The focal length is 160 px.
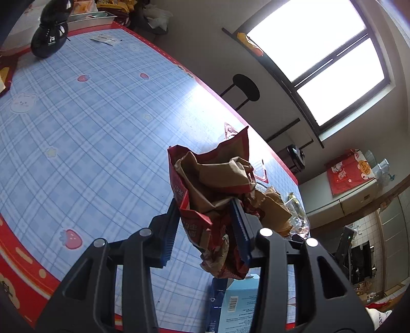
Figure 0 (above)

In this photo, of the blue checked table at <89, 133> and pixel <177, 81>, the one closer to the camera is the blue checked table at <89, 133>.
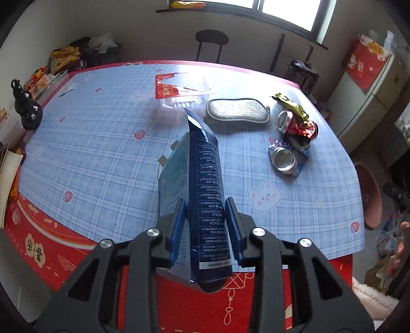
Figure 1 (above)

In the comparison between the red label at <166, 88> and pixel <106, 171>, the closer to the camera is pixel <106, 171>.
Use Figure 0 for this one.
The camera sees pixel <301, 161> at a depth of 123.1 cm.
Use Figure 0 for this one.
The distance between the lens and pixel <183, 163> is 10.8 cm.
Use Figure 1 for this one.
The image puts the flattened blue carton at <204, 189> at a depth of 10.9 cm.
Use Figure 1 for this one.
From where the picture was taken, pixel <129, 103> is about 37.3 cm away.
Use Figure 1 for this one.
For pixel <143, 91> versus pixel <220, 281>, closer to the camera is pixel <220, 281>.
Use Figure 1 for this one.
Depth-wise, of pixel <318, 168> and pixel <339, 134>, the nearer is pixel <318, 168>.
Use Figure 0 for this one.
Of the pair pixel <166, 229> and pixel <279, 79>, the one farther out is pixel <279, 79>.
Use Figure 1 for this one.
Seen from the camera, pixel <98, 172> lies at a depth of 26.4 cm.
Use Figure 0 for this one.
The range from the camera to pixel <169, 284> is 16.5 cm.
